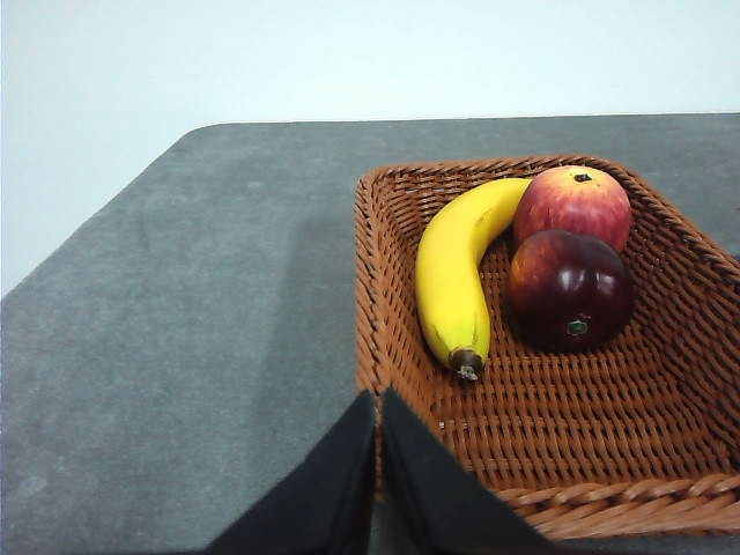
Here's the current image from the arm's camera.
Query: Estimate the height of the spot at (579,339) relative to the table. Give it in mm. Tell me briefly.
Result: It's 21 millimeters up.
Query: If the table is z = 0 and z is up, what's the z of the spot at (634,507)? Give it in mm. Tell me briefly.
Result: Its height is 55 millimeters.
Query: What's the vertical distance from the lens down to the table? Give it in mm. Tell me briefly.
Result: The camera is at 206 millimeters.
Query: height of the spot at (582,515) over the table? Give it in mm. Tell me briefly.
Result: It's 54 millimeters up.
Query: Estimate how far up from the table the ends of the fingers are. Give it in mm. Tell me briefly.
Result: The drop is 114 millimeters.
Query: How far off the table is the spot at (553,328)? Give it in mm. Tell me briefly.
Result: It's 28 millimeters up.
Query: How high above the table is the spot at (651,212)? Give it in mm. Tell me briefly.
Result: Its height is 55 millimeters.
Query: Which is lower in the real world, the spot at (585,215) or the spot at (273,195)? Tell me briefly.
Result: It's the spot at (273,195).
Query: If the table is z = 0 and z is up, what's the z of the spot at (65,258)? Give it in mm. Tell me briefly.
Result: It's 0 millimeters up.
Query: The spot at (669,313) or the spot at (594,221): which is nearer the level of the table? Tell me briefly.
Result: It's the spot at (669,313).
